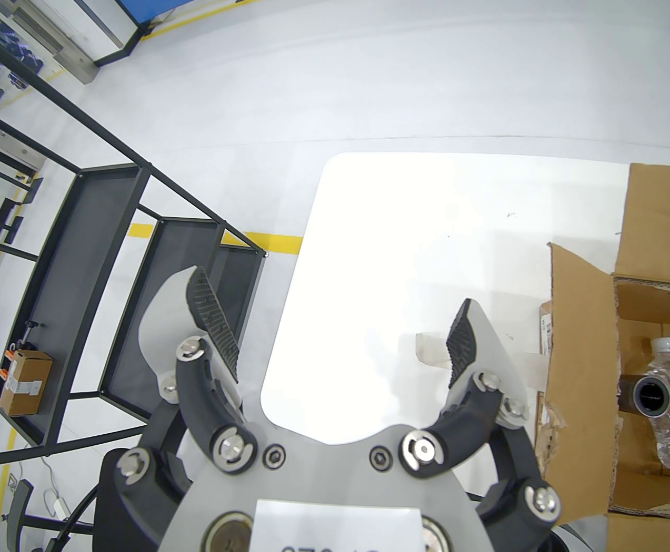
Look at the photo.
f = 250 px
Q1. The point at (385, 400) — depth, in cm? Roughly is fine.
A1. Roughly 42 cm from the viewpoint.

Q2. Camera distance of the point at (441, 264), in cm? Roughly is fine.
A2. About 46 cm from the camera.

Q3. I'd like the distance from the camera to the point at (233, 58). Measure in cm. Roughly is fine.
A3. It's roughly 186 cm from the lens.

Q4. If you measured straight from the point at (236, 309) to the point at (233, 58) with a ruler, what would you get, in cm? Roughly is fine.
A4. I'd say 201 cm.

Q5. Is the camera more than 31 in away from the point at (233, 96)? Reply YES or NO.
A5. YES

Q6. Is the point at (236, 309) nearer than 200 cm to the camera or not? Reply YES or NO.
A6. YES

